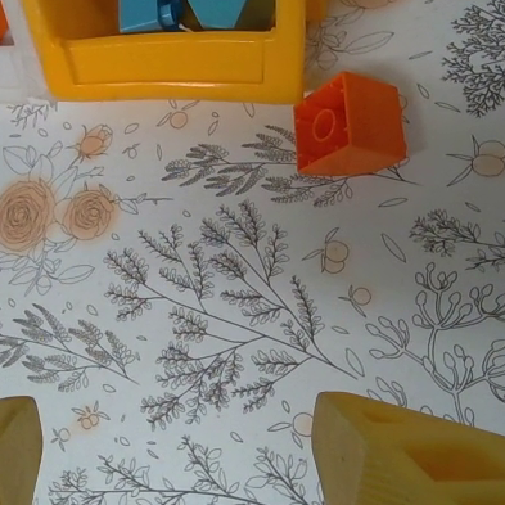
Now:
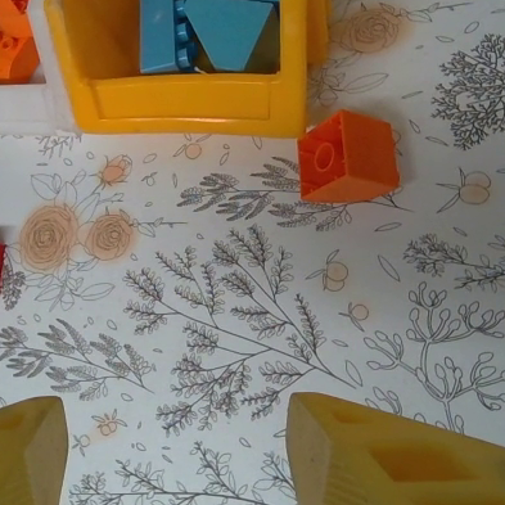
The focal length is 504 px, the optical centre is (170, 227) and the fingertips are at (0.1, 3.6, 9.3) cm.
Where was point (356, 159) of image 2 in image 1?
[359, 127]
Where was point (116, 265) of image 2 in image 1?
[96, 245]
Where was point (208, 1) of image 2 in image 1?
out of view
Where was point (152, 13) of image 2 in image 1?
out of view
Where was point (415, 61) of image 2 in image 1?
[424, 17]
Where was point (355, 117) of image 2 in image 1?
[358, 80]
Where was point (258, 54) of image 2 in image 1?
[250, 10]
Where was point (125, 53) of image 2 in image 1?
[102, 11]
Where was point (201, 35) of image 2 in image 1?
out of view
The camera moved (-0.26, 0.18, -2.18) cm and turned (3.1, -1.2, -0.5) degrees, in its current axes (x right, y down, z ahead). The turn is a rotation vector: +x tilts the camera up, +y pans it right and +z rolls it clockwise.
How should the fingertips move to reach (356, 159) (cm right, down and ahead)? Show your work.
In image 1: (359, 127)
Lens distortion: small
Without the rotation = (359, 127) rotated by (-3.1, 1.2, 0.5) degrees = (370, 156)
Parallax in x = 370 − 356 = 14 px
Pixels from centre = 370 − 170 = 200 px
Depth = (focal length × move right − pixels from centre × move ahead) ÷ parallax = (504 × (-0.26) − 200 × (-2.18)) ÷ 14 = (-131.04 − (-436)) ÷ 14 = 304.96 ÷ 14 = 21.8 cm
Right of the camera = (x − centre x) × depth ÷ focal length = (356 − 170) × 21.8 ÷ 504 = 8.0 cm
Down from the camera = (y − centre y) × depth ÷ focal length = (159 − 227) × 21.8 ÷ 504 = -2.9 cm
Offset = (right, down, depth) − fingertips = (8.0, -2.9, 21.8) − (0.1, 3.6, 9.3) = (7.9, -6.5, 12.5) cm
Would the fingertips close on that exact spot? no
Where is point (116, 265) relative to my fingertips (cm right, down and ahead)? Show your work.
In image 1: (96, 245)
Lens distortion: small
Without the rotation = (96, 245) rotated by (-3.1, 1.2, 0.5) degrees = (106, 272)
Parallax in x = 106 − 116 = -10 px
Pixels from centre = 106 − 170 = -64 px
Depth = (focal length × move right − pixels from centre × move ahead) ÷ parallax = (504 × (-0.26) − (-64) × (-2.18)) ÷ (-10) = (-131.04 − 139.52) ÷ (-10) = -270.56 ÷ (-10) = 27.1 cm
Right of the camera = (x − centre x) × depth ÷ focal length = (116 − 170) × 27.1 ÷ 504 = -2.9 cm
Down from the camera = (y − centre y) × depth ÷ focal length = (265 − 227) × 27.1 ÷ 504 = 2.0 cm
Offset = (right, down, depth) − fingertips = (-2.9, 2.0, 27.1) − (0.1, 3.6, 9.3) = (-3.0, -1.6, 17.8) cm
Would the fingertips close on that exact spot? no
